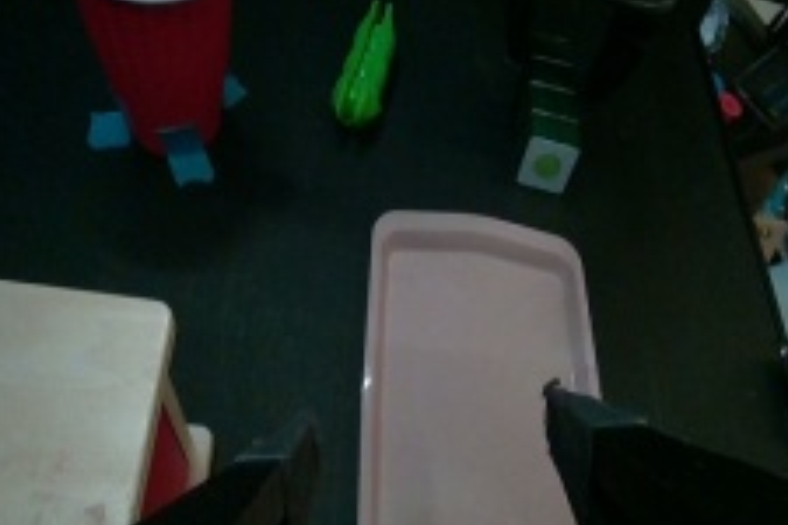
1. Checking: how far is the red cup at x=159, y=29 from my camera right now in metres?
About 0.292 m from the camera.
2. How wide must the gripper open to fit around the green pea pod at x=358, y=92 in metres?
roughly 0.027 m
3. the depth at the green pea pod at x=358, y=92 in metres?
Around 0.388 m.
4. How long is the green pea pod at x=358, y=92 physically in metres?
Around 0.086 m long.
